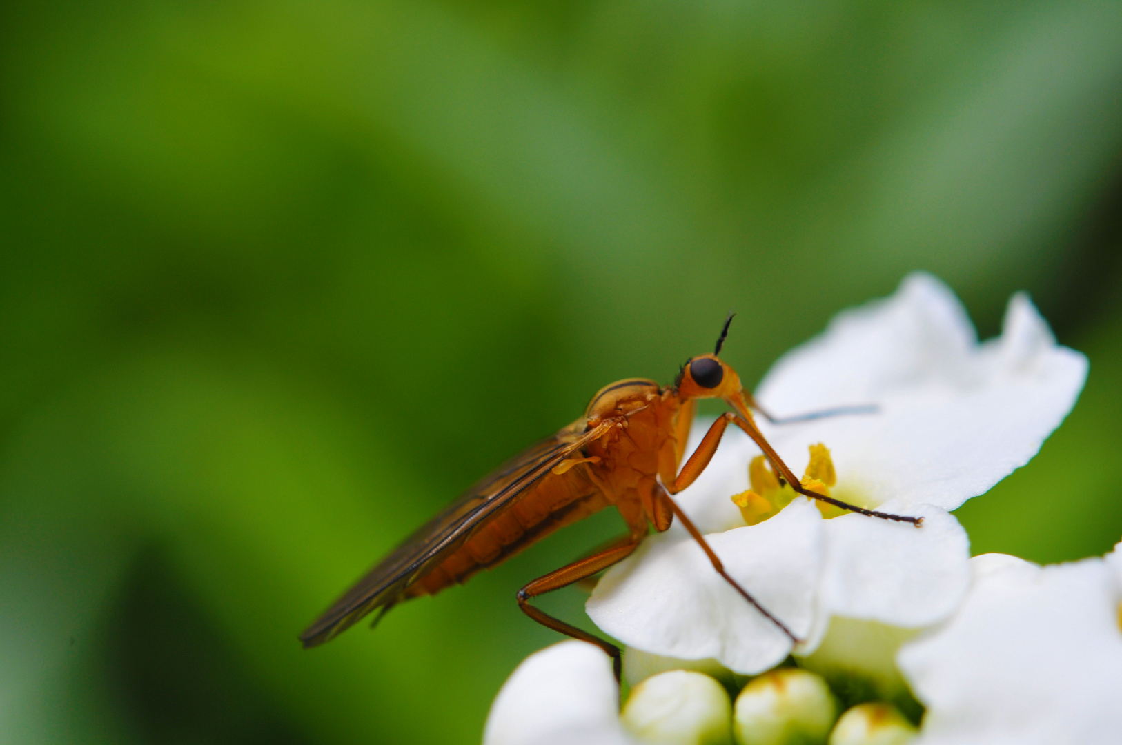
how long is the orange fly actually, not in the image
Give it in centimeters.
1.3 centimeters
